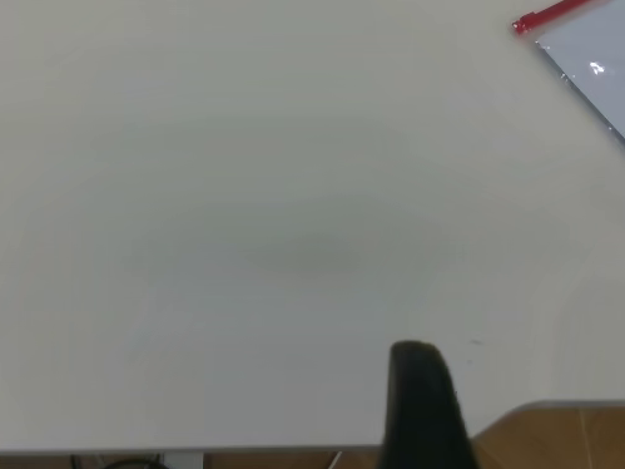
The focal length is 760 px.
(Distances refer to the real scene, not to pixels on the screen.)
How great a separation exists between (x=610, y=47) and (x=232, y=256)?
0.314 meters

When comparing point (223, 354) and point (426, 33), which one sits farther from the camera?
point (426, 33)

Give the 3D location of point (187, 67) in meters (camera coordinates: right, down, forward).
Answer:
(-0.092, -0.123, 0.559)

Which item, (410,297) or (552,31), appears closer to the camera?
(410,297)

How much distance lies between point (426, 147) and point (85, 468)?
1081 millimetres

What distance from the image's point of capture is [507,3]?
1.906 ft

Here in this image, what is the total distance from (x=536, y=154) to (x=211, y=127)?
0.741ft

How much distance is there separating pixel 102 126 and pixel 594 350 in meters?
0.357

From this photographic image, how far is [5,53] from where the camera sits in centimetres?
56.3

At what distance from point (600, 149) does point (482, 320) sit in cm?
15.1

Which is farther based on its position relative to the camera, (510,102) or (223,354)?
(510,102)

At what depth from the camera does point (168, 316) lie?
0.483 metres

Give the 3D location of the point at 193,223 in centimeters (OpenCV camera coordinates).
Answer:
(-7.9, -0.7, 50.9)

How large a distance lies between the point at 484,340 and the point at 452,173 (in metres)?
0.117

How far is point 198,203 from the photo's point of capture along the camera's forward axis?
515 millimetres

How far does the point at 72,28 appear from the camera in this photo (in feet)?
1.877

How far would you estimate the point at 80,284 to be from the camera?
19.36 inches

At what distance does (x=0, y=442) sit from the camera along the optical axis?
0.453 metres

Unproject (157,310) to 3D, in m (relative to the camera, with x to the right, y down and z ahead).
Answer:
(-0.098, 0.048, 0.485)

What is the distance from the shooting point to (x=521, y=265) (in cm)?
49.8

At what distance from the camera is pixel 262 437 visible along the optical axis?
455 mm
